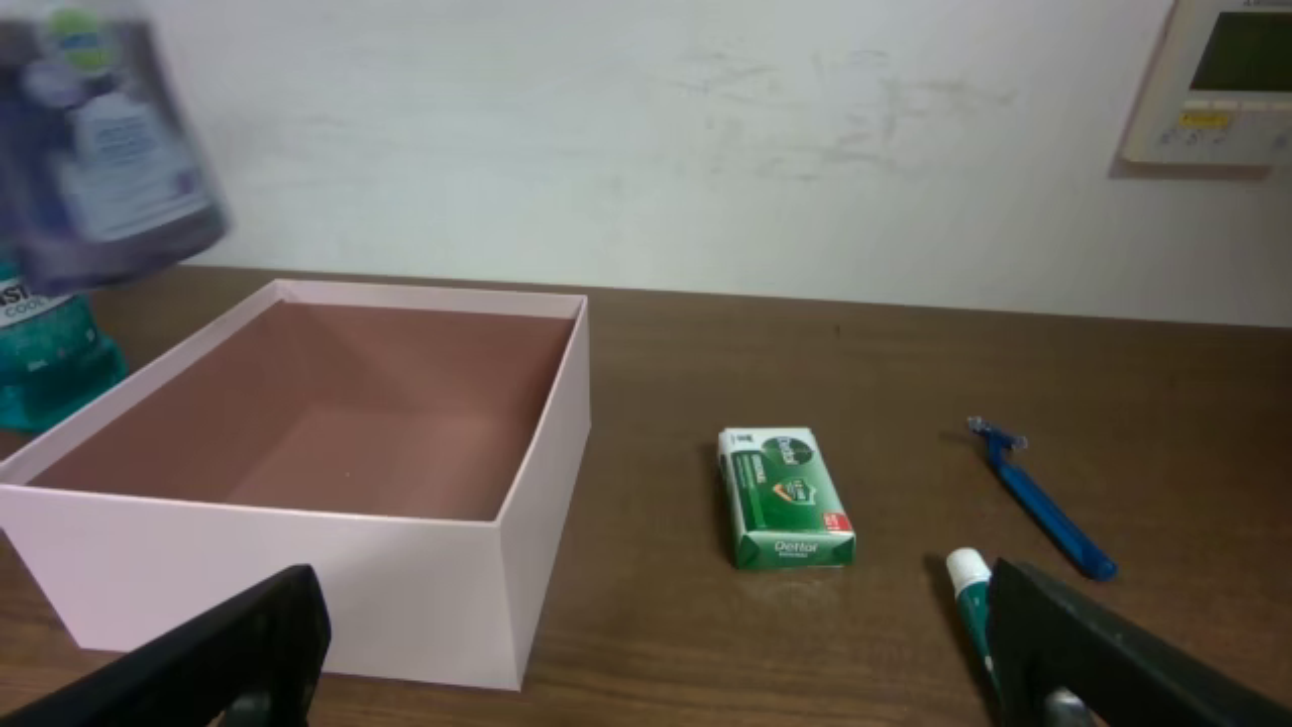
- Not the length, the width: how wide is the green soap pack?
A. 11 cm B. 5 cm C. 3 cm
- B.
